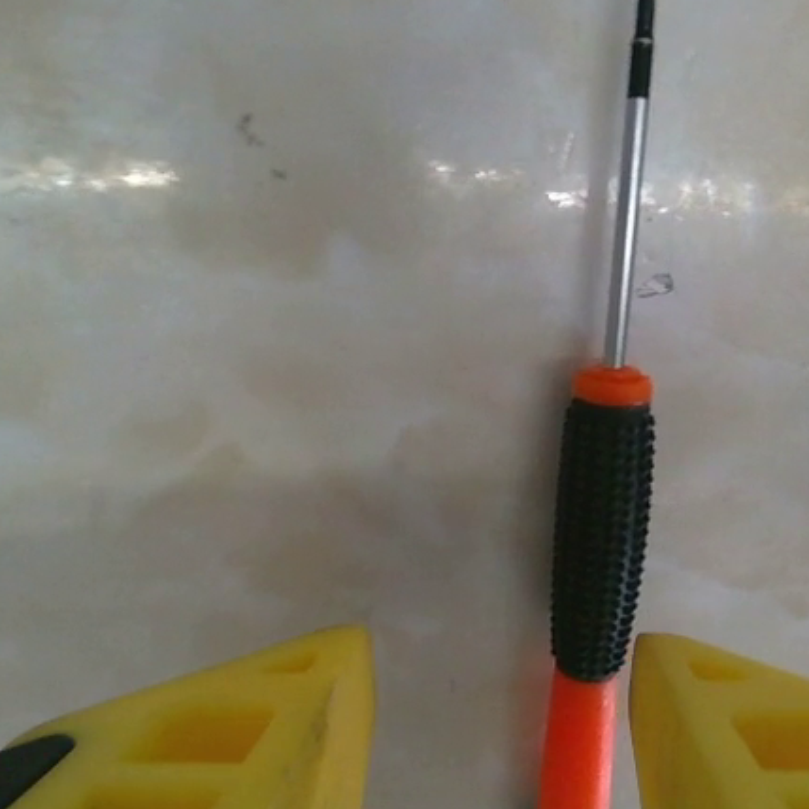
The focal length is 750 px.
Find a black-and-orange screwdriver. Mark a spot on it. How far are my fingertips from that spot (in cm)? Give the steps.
Where the fingertips would meet: at (505, 667), depth ≈ 9.4 cm
Black-and-orange screwdriver: at (606, 476), depth ≈ 10.1 cm
Ahead = object depth - fingertip depth = 10.1 - 9.4 = 0.7 cm
Right of the fingertips ≈ 1.4 cm
Down from the fingertips ≈ -2.3 cm
Distance = sqrt(ahead^2 + right^2 + down^2) = sqrt(0.7^2 + 1.4^2 + (-2.3)^2) = 2.8 cm
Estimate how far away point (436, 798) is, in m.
0.122
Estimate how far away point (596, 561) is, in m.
0.105
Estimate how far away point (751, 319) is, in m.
0.111
